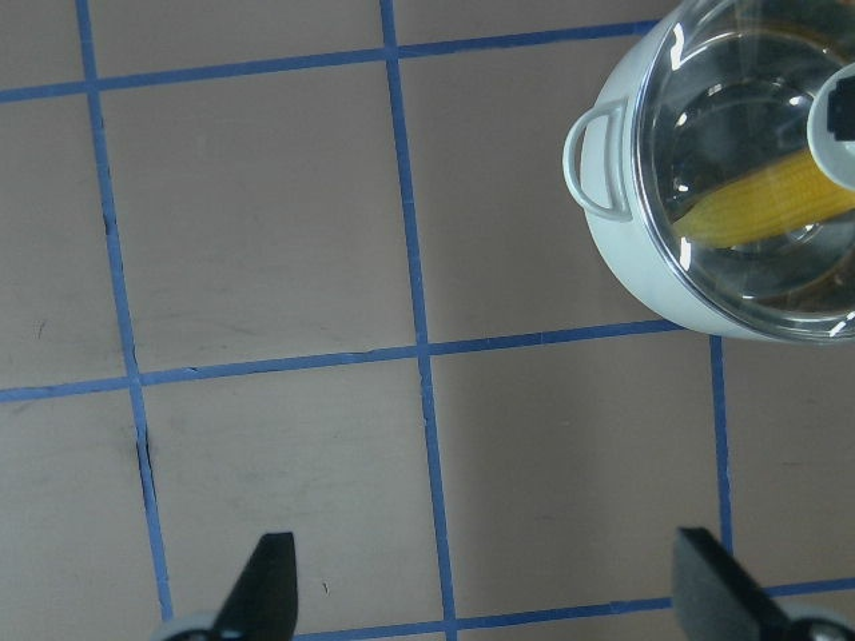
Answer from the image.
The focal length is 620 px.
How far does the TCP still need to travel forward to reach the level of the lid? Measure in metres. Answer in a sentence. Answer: Measured along the approach axis, the fingertips are short of the lid by 0.265 meters.
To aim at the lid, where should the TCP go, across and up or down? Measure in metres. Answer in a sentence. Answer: The end effector points straight at the lid after shifting 0.198 meters to the right and 0.117 meters up.
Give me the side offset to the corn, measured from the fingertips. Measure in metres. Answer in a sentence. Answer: The left-right offset of the corn with respect to the end effector is 0.224 meters to the right.
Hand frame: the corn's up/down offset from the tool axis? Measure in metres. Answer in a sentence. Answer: To line the gripper up with the corn in its own frame, it must move 0.116 meters up.
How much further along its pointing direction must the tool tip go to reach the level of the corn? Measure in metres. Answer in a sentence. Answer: In the gripper's forward direction, the gap from the tips to the corn measures 0.260 meters.
